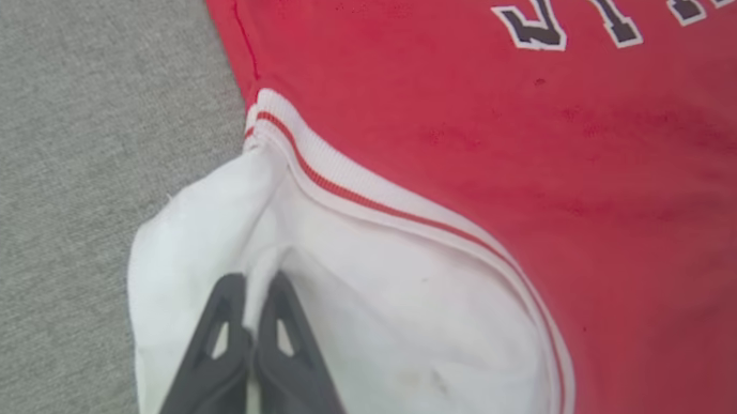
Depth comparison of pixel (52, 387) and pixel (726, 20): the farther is pixel (726, 20).
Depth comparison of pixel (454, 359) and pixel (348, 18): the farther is pixel (348, 18).
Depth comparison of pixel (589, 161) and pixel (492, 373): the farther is pixel (589, 161).
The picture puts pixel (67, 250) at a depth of 13.4 centimeters.
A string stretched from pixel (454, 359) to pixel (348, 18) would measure 12.1 centimeters.
